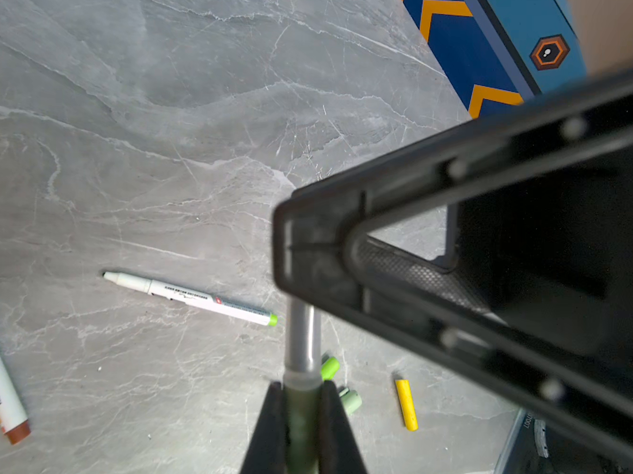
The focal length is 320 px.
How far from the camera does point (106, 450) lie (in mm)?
198

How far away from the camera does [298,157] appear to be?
0.32m

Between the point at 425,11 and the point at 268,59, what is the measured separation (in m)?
0.38

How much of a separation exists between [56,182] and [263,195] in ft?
0.50

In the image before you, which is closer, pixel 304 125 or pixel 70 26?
pixel 70 26

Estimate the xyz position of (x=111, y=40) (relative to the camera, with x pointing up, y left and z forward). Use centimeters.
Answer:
(15.4, 17.1, 25.1)

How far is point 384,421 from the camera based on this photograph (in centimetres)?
30.6

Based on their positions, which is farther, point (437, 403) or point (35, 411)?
point (437, 403)

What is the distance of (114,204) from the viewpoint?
8.96 inches

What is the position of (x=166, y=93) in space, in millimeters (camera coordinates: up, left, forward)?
(117, 130, 266)

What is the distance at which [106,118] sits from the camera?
0.777 ft

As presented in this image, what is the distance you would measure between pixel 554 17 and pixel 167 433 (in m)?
0.65

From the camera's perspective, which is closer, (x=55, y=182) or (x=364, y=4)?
(x=55, y=182)

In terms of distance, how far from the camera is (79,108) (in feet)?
0.75

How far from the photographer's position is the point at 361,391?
0.986 ft

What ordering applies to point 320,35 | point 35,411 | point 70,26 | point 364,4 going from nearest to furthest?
1. point 35,411
2. point 70,26
3. point 320,35
4. point 364,4

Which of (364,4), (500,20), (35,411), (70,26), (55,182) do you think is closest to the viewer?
(35,411)

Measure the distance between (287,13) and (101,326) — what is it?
356 mm

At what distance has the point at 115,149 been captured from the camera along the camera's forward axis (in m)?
0.24

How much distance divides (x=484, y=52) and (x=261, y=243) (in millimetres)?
500

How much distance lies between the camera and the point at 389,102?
42.1cm

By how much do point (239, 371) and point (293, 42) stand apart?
0.33 m

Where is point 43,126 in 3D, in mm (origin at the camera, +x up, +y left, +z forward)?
(73, 194, 214)
